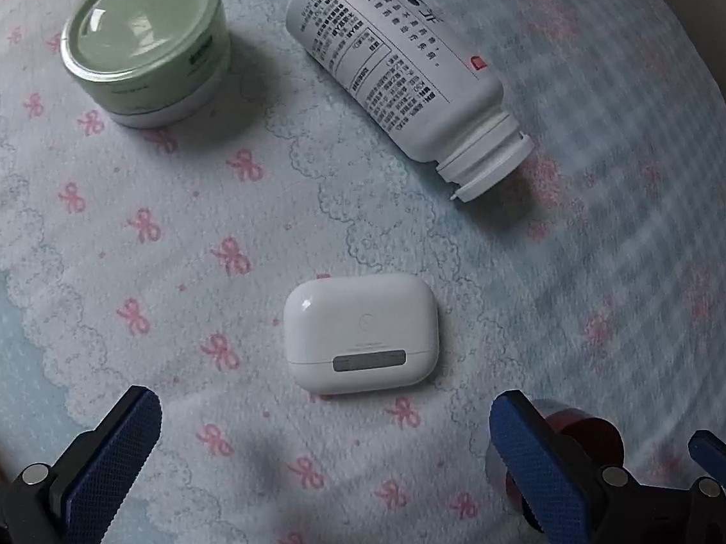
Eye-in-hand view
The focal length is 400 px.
In this wrist-camera shot, is the bottle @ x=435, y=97 to the right or the left of the round tin @ x=147, y=45?
Right.

Is the rounded white plastic case @ x=360, y=331 too wide to fit between gripper fingers that open to 1 inch? Write 1 for yes and 0 for no.
1

The round tin @ x=147, y=45: which way does the rounded white plastic case @ x=360, y=331 have to move to get there, right or left?
Left.

For moving the rounded white plastic case @ x=360, y=331 to the round tin @ x=147, y=45, state the direction in the image: up or down.
Up.

